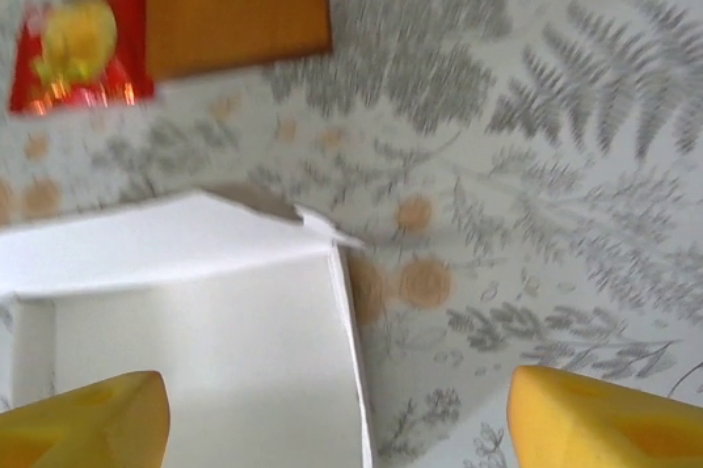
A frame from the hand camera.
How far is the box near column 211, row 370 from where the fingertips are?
8.9 in from the fingertips.

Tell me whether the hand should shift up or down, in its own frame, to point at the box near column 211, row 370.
Move the gripper down.

